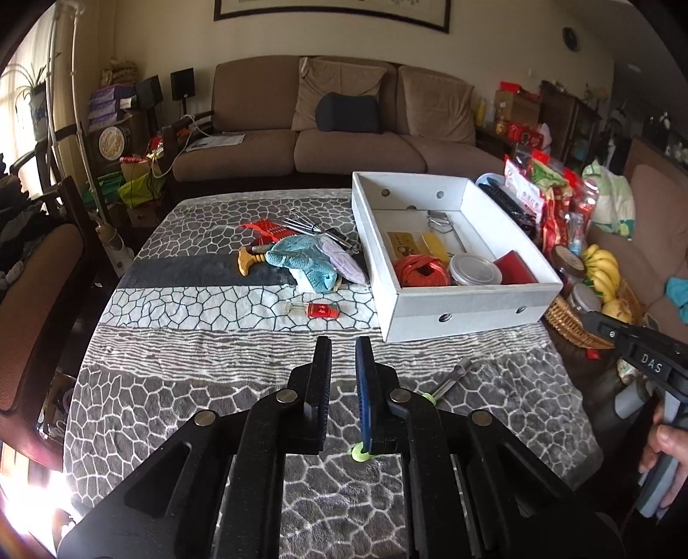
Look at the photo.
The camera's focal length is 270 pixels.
Prompt: Camera distance of the spot at pixel (305, 148)? A rough figure will do.
Response: Close to 110 cm.

Prompt: the spot at pixel (474, 185) vs the spot at pixel (207, 70), which is further away
Response: the spot at pixel (207, 70)

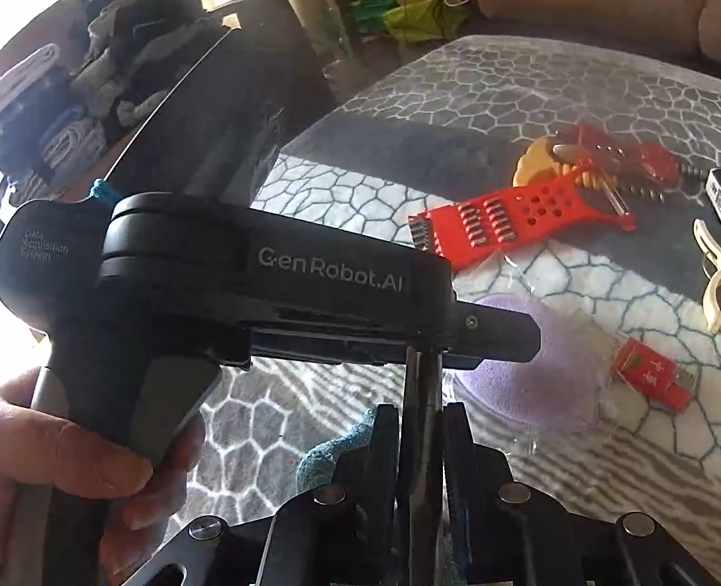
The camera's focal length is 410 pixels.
Prompt: Camera distance of the spot at pixel (624, 32)? A rough figure will do.
Response: Close to 65 cm.

Prompt: the spot at pixel (419, 426) vs the spot at pixel (188, 565), which is further away
Response: the spot at pixel (419, 426)

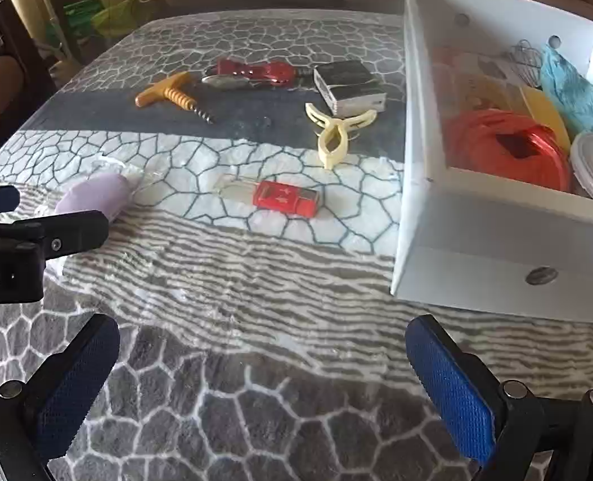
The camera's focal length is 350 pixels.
Prompt: Camera distance of the spot at pixel (270, 245)? A rough figure will do.
Response: Close to 23 cm.

Prompt: the spot at pixel (445, 240) vs the spot at pixel (161, 121), which is further away
Response: the spot at pixel (161, 121)

